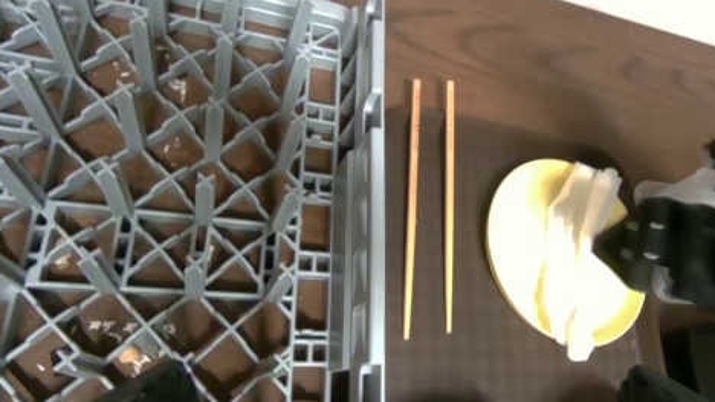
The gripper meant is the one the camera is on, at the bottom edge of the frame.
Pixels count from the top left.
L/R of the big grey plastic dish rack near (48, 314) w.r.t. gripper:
Left
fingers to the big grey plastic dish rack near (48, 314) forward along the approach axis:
0.18 m
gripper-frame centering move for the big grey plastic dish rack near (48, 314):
Left: 0.22 m, down: 0.12 m
